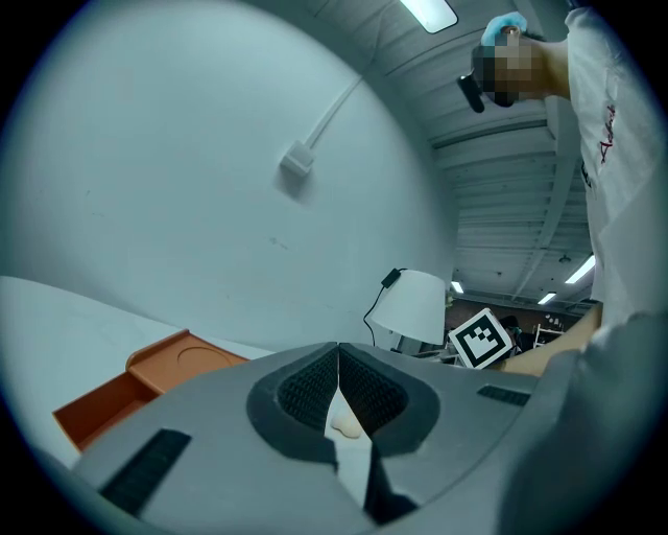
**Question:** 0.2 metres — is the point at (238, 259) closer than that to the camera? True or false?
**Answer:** false

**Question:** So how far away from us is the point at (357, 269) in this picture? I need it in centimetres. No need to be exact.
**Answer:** 66 centimetres

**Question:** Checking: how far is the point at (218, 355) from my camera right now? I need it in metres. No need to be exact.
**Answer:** 0.20 metres

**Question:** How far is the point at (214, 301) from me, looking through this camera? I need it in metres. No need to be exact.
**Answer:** 0.35 metres

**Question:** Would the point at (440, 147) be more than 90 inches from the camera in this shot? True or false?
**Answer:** false

